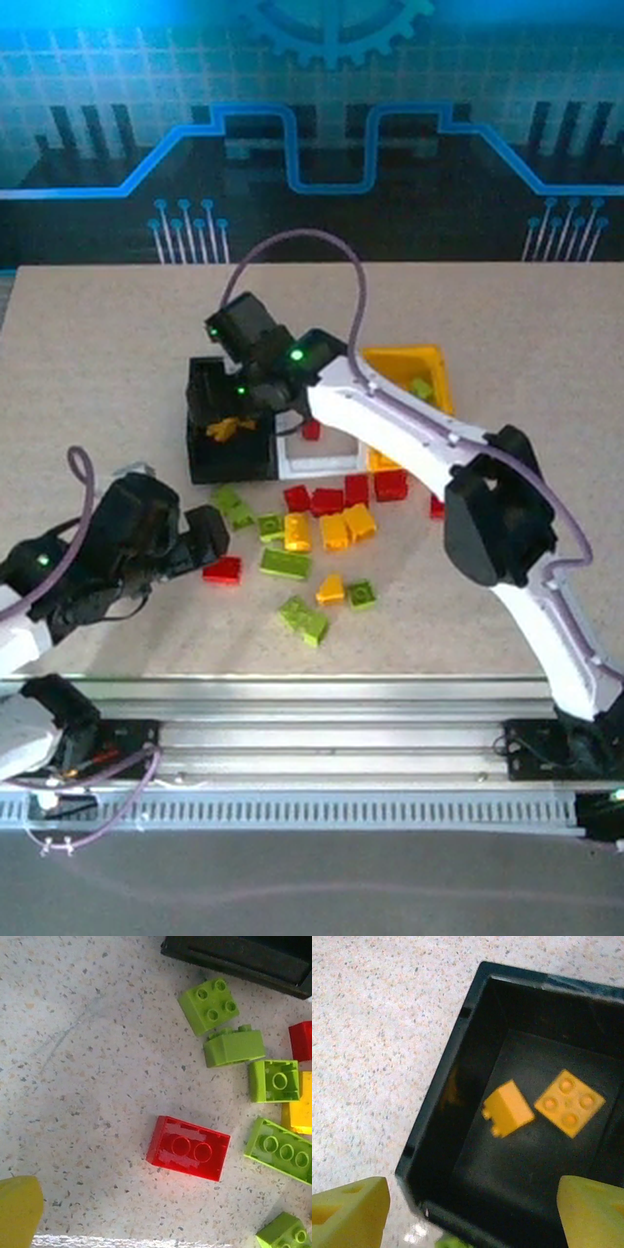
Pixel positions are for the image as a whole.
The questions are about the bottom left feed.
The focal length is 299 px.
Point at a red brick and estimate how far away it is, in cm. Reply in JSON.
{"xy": [188, 1148], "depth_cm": 19.4}
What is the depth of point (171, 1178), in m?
0.210
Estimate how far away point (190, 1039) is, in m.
0.224
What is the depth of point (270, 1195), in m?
0.236
